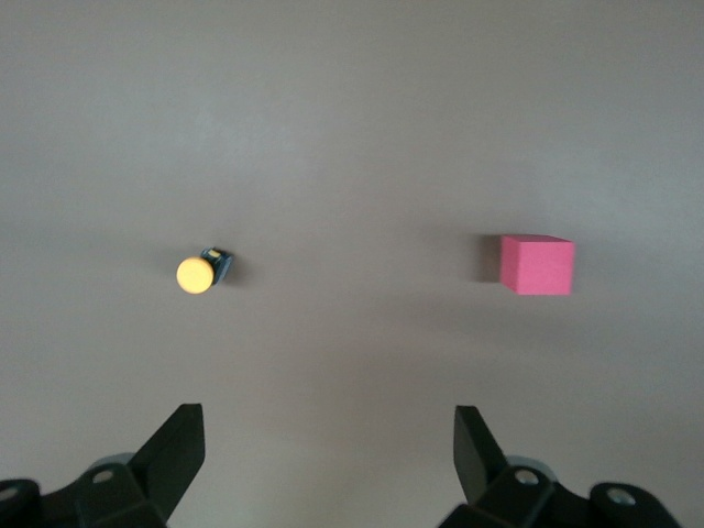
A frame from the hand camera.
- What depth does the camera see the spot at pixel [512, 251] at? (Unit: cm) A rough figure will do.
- 49cm.
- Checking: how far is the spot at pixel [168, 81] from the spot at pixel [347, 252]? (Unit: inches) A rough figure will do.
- 11in.
